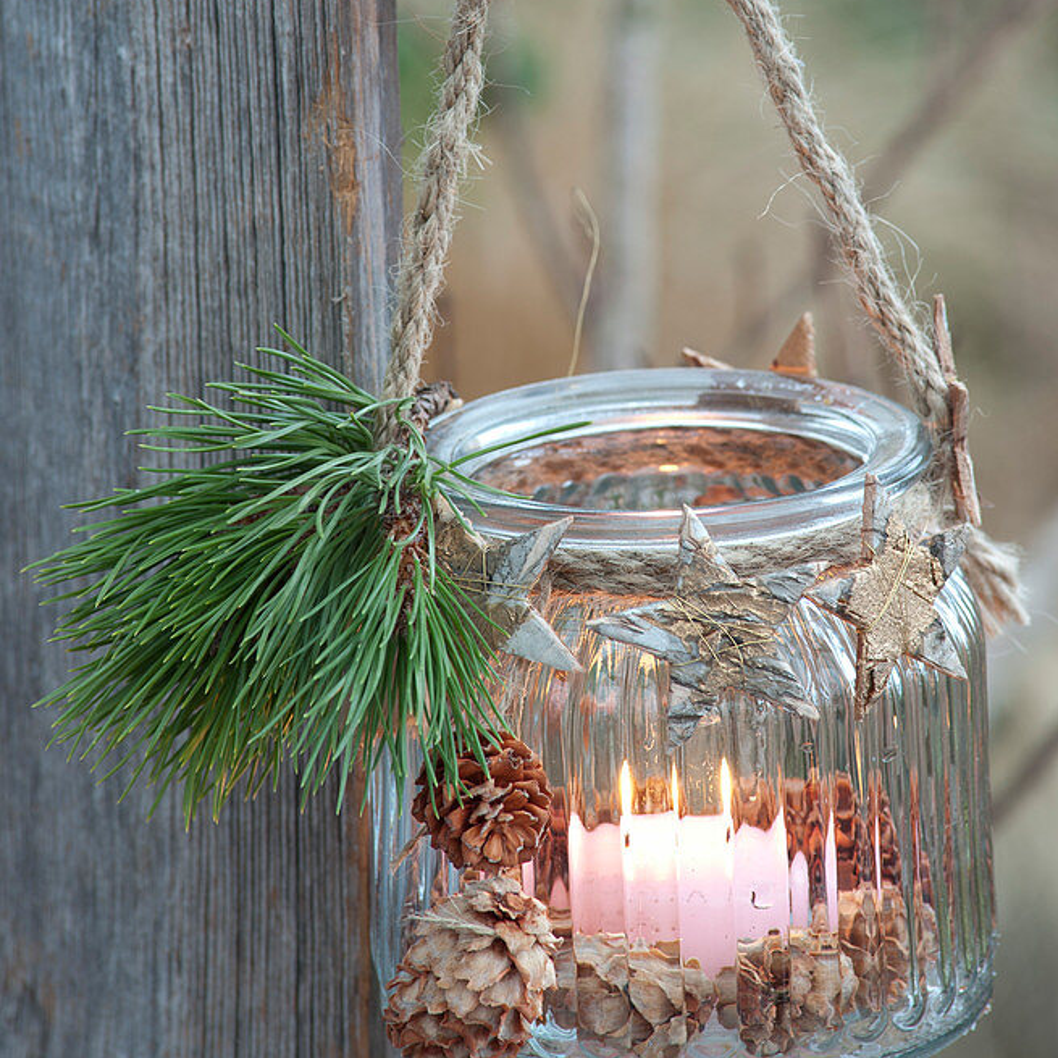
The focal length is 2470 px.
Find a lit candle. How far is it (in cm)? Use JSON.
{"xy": [706, 884], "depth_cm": 43.6}
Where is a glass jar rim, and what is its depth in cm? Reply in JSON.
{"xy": [685, 406], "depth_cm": 50.5}
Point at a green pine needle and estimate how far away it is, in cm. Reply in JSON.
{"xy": [270, 598], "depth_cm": 43.3}
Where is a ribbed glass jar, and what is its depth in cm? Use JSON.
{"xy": [761, 801], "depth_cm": 43.8}
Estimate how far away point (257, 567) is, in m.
0.436
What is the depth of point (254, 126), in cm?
49.3
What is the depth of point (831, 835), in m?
0.441
